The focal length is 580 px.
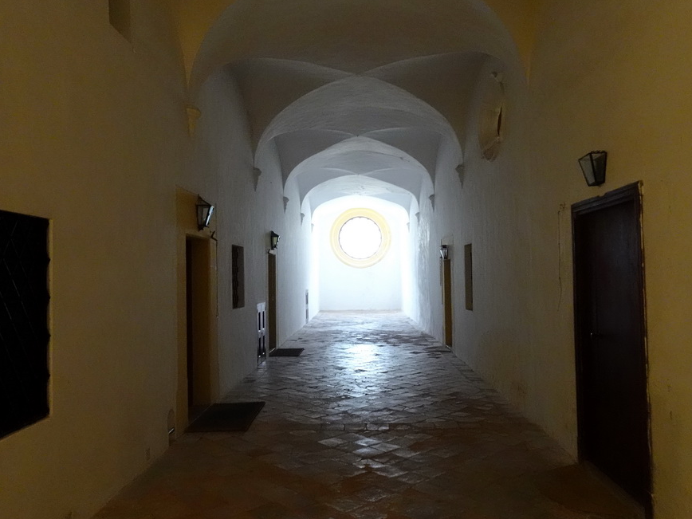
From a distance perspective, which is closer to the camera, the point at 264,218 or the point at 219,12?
the point at 219,12

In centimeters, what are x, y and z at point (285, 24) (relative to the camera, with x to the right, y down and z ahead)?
(-65, -253, 628)

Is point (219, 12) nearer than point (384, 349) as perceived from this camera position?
Yes

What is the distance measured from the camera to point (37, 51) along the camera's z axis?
3.01m

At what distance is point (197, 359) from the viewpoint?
6.57 m

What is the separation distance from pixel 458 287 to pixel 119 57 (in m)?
7.37

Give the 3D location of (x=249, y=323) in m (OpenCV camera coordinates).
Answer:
(-1.51, 1.01, 9.16)

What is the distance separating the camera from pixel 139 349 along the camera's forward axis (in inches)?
174

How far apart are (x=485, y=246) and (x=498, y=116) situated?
1.74 metres

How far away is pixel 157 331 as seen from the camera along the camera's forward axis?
4874 millimetres

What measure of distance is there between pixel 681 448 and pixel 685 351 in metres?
0.51

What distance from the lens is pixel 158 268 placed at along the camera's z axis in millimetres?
4922

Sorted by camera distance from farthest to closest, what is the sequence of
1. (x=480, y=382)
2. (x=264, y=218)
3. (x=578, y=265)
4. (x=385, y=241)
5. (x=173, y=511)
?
(x=385, y=241), (x=264, y=218), (x=480, y=382), (x=578, y=265), (x=173, y=511)

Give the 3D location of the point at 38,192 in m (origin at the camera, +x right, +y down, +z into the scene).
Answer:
(-1.59, -0.35, 3.01)

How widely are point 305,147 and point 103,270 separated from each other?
341 inches

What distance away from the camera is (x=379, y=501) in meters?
3.75

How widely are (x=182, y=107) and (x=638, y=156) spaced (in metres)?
4.05

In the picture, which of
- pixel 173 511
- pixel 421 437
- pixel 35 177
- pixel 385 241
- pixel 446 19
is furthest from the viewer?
pixel 385 241

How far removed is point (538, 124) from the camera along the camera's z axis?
5.32m

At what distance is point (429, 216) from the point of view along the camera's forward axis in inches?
551

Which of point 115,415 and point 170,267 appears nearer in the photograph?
point 115,415

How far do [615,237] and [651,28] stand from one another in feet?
4.32

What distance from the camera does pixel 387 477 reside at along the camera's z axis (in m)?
4.20
